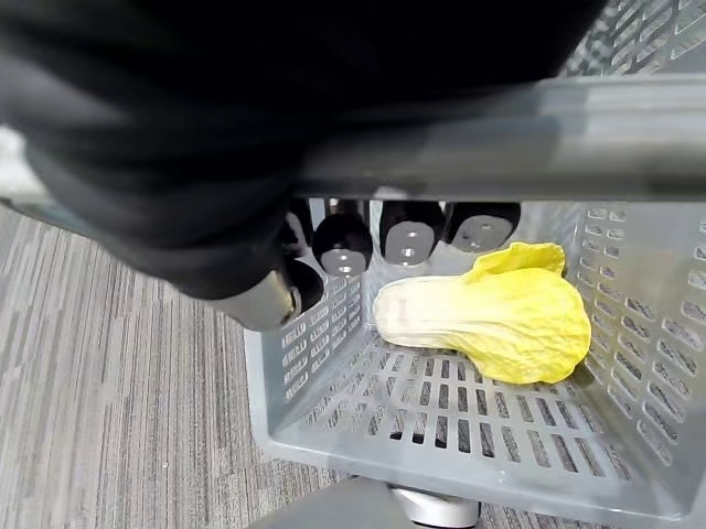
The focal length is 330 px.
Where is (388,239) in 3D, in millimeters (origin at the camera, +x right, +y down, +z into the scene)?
(11, -10, 84)

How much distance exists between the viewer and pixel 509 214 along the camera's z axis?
7.8cm

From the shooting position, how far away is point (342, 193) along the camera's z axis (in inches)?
2.92

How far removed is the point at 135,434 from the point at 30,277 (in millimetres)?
897

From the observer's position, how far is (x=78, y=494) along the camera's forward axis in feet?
2.568

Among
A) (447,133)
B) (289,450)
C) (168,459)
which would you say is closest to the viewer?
(447,133)

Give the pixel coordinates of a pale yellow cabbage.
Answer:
(490,317)

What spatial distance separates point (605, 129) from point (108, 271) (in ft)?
4.503

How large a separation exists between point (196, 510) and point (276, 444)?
0.665 meters

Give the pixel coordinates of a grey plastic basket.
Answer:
[331, 365]

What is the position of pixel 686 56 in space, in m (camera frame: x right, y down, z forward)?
(0.185, -0.120, 0.173)

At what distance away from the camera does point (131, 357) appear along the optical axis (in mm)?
928

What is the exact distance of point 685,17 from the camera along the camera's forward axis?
16.9cm

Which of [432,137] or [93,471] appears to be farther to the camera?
[93,471]

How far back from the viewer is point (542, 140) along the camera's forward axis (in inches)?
2.22

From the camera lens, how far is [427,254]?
0.295 feet

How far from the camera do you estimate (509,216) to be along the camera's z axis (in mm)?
78

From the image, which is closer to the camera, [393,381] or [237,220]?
[237,220]
